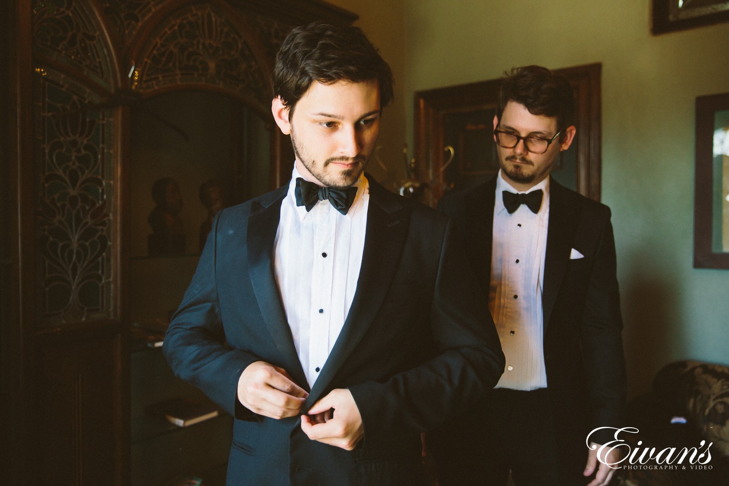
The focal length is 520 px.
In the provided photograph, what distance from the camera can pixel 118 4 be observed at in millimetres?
2094

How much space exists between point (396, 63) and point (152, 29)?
7.24 ft

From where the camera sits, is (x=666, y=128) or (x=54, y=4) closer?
(x=54, y=4)

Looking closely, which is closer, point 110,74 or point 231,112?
point 110,74

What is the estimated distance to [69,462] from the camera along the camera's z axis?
6.59 feet

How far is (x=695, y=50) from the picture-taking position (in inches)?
112

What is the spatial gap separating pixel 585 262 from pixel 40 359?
6.53ft

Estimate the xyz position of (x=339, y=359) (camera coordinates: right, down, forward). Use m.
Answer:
(-0.05, 0.25, 1.12)

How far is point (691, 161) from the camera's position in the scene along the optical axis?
9.39 feet

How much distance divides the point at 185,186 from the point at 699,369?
9.19ft

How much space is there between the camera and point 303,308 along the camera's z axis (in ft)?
4.02

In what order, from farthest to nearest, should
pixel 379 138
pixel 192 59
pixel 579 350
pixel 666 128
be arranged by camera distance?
pixel 379 138, pixel 666 128, pixel 192 59, pixel 579 350

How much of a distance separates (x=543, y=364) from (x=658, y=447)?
1.24m

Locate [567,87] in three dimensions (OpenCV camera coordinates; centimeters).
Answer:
(72, -55, 186)

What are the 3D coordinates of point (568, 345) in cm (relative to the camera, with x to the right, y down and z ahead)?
(70, 35, 178)

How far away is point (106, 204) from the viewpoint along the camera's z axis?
2090 mm

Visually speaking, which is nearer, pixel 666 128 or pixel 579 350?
pixel 579 350

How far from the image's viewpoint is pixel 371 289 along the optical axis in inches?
45.8

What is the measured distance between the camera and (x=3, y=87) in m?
1.84

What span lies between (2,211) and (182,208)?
0.83m

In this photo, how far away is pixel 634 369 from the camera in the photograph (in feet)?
10.2

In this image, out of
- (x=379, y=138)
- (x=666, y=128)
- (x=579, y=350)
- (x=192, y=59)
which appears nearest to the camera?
(x=579, y=350)

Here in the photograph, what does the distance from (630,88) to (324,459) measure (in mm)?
2879
